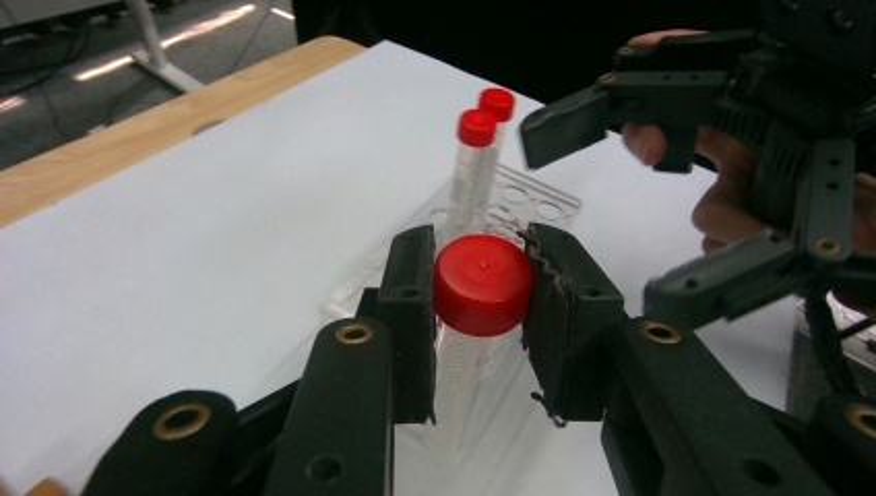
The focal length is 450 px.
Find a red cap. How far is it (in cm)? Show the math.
Location: (482, 265)
Endpoints: (483, 234), (483, 335)
Size in pixels = 335 - 234 = 101 px
Physical size ≈ 2.0 cm
Distance from the camera = focal length · physical size / size in pixels = 450 · 2.0 / 101 = 8.9 cm
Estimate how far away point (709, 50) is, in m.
0.19
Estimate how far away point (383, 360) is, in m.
0.06
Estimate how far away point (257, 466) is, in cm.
6.2
